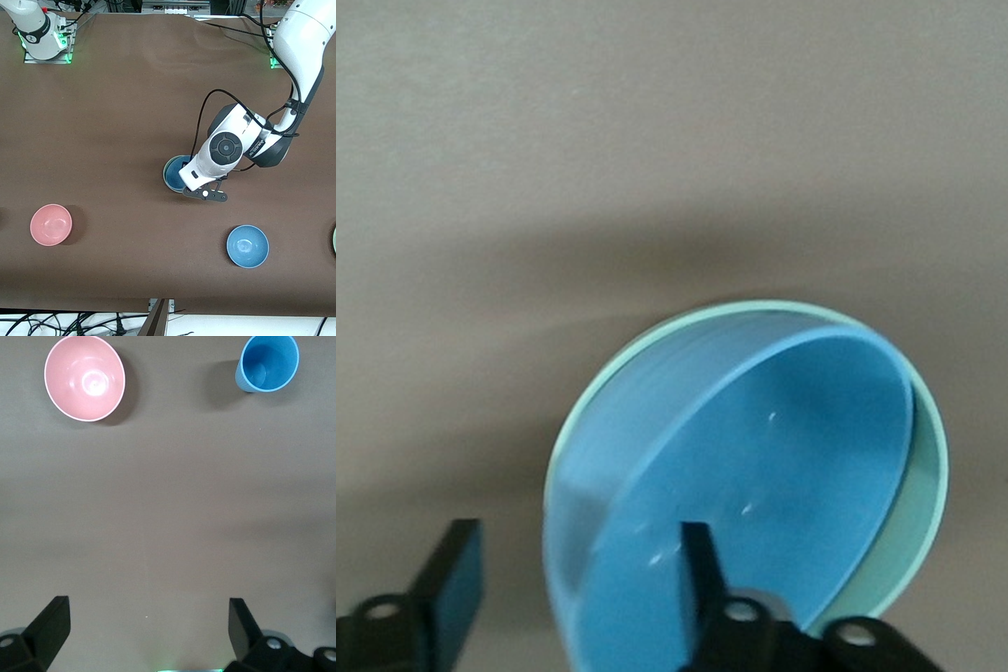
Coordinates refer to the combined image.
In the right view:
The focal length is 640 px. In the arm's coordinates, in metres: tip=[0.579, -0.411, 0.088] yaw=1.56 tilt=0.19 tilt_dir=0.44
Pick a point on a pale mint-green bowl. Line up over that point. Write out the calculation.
Pale mint-green bowl: at (930, 466)
Where the gripper would land: (577, 509)
Offset right in the picture: about 0.126 m
Offset up in the picture: about -0.010 m, ignoring height (the point only appears above the landing spot because of the viewpoint)
Picture right, in the arm's axes = (cos(yaw), sin(yaw)) = (cos(1.56), sin(1.56)) = (0.011, 1.000)
Picture up, in the arm's axes = (-sin(yaw), cos(yaw)) = (-1.000, 0.011)
Move = offset right * picture right + offset up * picture up = 0.126 * (0.011, 1.000) + (-0.010) * (-1.000, 0.011) = (0.011, 0.126) m
New position = tip + move = (0.579, -0.411) + (0.011, 0.126) = (0.590, -0.285) m
Length of the move = sqrt(0.011^2 + 0.126^2) = 0.126 m
Lined up before moving (within 0.02 m)? 0.126 >= 0.02, so no
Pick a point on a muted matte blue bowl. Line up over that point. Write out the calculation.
Muted matte blue bowl: at (752, 512)
Where the gripper would land: (577, 509)
Offset right in the picture: about 0.071 m
Offset up in the picture: about -0.042 m
Picture right, in the arm's axes = (cos(yaw), sin(yaw)) = (cos(1.56), sin(1.56)) = (0.011, 1.000)
Picture up, in the arm's axes = (-sin(yaw), cos(yaw)) = (-1.000, 0.011)
Move = offset right * picture right + offset up * picture up = 0.071 * (0.011, 1.000) + (-0.042) * (-1.000, 0.011) = (0.043, 0.071) m
New position = tip + move = (0.579, -0.411) + (0.043, 0.071) = (0.622, -0.340) m
Length of the move = sqrt(0.043^2 + 0.071^2) = 0.083 m
Lined up before moving (within 0.02 m)? 0.083 >= 0.02, so no
